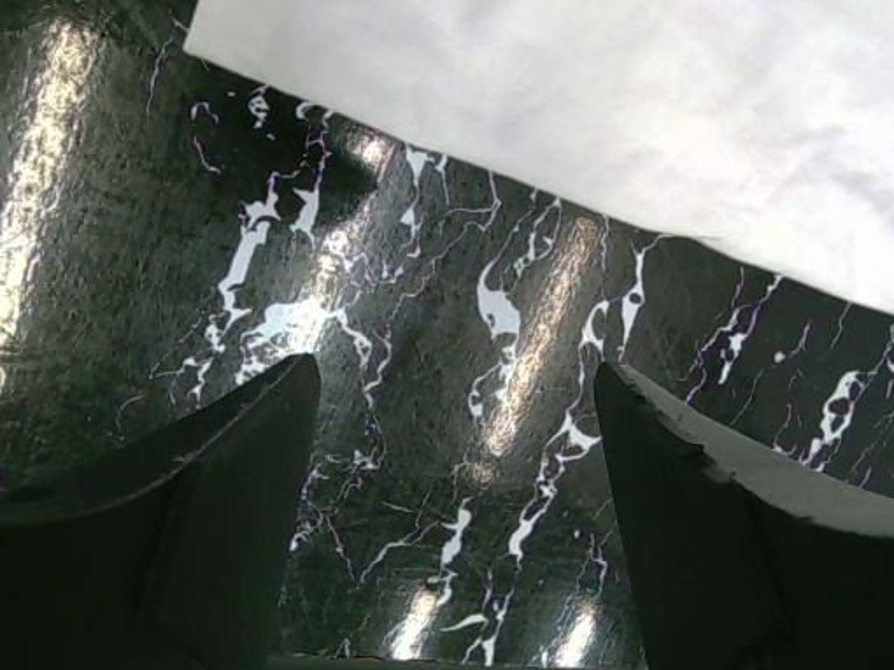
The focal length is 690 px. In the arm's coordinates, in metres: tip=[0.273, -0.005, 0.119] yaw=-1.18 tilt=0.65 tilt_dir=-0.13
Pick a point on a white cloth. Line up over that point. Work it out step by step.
White cloth: at (663, 42)
Going straight down, the gripper lands at: (354, 252)
Error right in the picture ≈ 0.121 m
Error up in the picture ≈ 0.073 m
Picture right, in the arm's axes = (cos(yaw), sin(yaw)) = (cos(-1.18), sin(-1.18)) = (0.381, -0.925)
Picture up, in the arm's axes = (-sin(yaw), cos(yaw)) = (0.925, 0.381)
Move = error right × picture right + error up × picture up = 0.121 × (0.381, -0.925) + 0.073 × (0.925, 0.381) = (0.114, -0.084) m
Target = tip + move = (0.273, -0.005) + (0.114, -0.084) = (0.387, -0.089) m
Length of the move = √(0.114² + (-0.084)²) = 0.142 m
Lined up before moving (within 0.02 m)? 0.142 ≥ 0.02, so no
